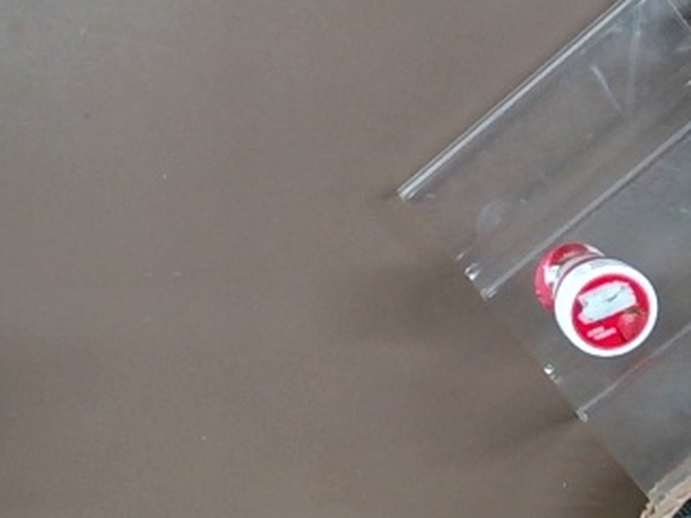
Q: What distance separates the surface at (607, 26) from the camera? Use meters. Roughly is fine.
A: 0.58
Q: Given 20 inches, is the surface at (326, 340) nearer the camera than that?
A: Nope
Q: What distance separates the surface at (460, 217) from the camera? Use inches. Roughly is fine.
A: 24
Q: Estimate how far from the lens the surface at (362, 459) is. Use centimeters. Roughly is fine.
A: 66
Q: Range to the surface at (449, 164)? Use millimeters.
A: 607
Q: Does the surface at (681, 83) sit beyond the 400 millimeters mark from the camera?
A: Yep
